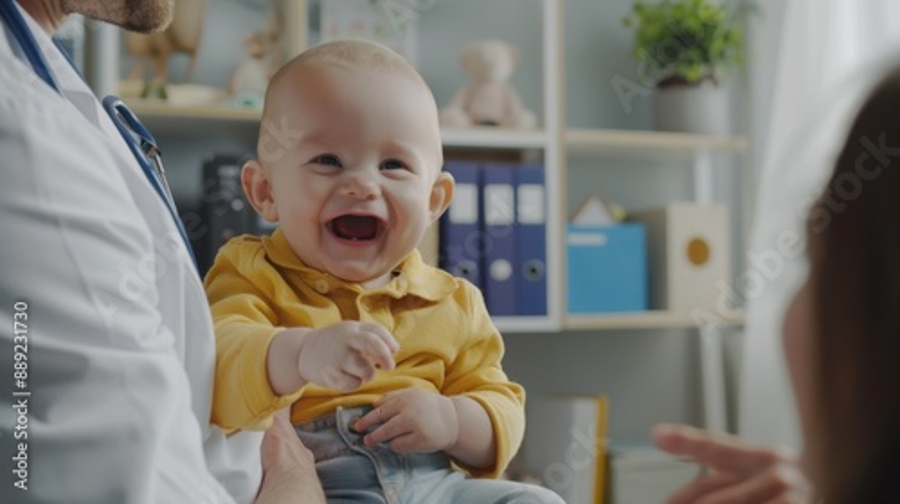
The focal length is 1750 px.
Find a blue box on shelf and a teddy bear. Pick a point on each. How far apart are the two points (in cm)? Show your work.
Blue box on shelf: at (607, 269), depth ≈ 379.8 cm
Teddy bear: at (488, 90), depth ≈ 363.4 cm
Difference in the image plane ≈ 45.5 cm
Depth difference = 379.8 − 363.4 = 16.4 cm
Distance = √(difference in the image plane² + depth difference²) = √(45.5² + 16.4²) = 48.4 cm
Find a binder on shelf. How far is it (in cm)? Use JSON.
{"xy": [499, 238], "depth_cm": 352.3}
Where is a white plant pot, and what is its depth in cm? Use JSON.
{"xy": [692, 108], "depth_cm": 392.0}
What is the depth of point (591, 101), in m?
4.03
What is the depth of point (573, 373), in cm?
395.0
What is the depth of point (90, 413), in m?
1.86
